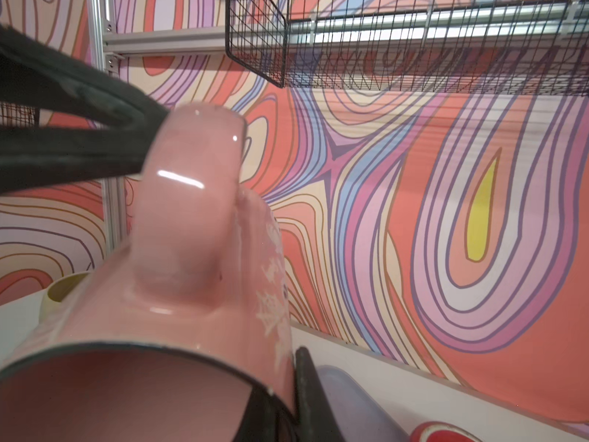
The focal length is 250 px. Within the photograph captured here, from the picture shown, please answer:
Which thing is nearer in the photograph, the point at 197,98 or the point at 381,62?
the point at 381,62

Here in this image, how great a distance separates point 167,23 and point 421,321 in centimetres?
70.2

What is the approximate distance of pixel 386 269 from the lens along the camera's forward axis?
42.4cm

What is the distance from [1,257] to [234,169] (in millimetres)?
649

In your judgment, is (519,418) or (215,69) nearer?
(519,418)

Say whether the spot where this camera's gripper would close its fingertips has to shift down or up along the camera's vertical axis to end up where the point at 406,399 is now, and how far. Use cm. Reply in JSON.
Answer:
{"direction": "down", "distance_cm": 17.8}

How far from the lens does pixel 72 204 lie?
526 mm

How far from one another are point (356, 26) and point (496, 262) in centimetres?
36.8

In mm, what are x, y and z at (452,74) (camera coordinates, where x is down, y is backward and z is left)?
(-187, -348, -215)

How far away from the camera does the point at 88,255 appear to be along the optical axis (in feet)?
1.888

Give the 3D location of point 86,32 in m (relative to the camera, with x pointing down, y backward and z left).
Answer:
(-0.372, -0.495, 0.437)

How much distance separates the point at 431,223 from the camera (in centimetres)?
39.1

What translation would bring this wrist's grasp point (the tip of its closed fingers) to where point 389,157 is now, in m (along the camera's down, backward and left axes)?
(-0.144, -0.303, -0.154)

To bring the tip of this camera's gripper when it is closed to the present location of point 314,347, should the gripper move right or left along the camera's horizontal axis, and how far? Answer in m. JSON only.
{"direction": "right", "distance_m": 0.037}

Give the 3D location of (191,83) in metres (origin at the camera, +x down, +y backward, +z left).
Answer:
(-0.264, -0.495, 0.211)

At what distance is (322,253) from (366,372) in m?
0.186

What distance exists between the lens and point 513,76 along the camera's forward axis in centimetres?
32.6

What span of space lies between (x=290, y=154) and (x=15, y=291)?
0.593m

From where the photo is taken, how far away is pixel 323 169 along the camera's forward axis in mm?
435

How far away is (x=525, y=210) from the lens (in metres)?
0.349

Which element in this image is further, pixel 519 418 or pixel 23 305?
pixel 23 305

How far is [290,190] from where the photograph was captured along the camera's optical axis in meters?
0.463

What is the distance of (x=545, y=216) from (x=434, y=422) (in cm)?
29.4

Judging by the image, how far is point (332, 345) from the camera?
425 mm

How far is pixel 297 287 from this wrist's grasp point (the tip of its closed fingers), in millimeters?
398
